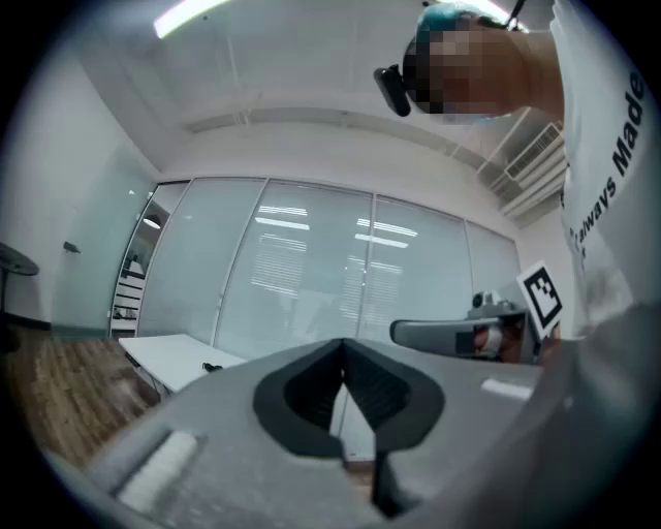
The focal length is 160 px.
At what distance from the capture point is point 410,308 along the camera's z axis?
3.784ft

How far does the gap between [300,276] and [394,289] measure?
29.57 inches

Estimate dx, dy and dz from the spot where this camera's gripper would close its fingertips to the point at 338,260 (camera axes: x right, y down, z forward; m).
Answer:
(0.026, -0.078, 1.131)

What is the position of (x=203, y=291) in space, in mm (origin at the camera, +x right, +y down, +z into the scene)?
(-1105, 238, 1091)

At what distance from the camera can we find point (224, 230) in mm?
1260

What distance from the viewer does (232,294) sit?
111.2cm

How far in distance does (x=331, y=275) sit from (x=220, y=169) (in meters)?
1.824

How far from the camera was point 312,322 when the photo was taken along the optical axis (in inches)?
43.13

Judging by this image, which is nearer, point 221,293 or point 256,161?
point 221,293

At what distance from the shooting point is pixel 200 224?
4.157 feet

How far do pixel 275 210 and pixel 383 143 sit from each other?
165.4 cm

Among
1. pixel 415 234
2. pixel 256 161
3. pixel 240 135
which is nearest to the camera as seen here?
pixel 415 234

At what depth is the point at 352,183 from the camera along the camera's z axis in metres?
1.453

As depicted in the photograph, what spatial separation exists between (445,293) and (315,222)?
1318mm

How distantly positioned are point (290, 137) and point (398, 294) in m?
2.195

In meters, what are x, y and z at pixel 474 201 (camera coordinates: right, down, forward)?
(1.823, -0.806, 1.538)

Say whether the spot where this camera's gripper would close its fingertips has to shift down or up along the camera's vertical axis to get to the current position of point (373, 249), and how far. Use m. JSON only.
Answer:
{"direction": "up", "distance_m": 0.175}

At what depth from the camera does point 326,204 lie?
1395 mm

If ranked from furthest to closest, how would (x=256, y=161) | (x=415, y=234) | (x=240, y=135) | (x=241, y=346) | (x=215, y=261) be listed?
(x=240, y=135) → (x=256, y=161) → (x=415, y=234) → (x=215, y=261) → (x=241, y=346)

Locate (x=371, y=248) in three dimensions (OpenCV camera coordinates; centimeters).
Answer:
(31.2, -13.0, 128.0)

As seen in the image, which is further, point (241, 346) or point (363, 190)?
point (363, 190)

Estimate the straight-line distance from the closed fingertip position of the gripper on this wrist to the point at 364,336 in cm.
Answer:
110.1

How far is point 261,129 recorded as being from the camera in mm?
1697

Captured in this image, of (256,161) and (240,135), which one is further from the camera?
(240,135)

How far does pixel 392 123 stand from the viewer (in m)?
1.568

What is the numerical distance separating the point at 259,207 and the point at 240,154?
0.969 meters

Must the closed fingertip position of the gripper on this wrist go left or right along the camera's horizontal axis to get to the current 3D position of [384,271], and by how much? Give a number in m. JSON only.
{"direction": "right", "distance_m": 0.404}
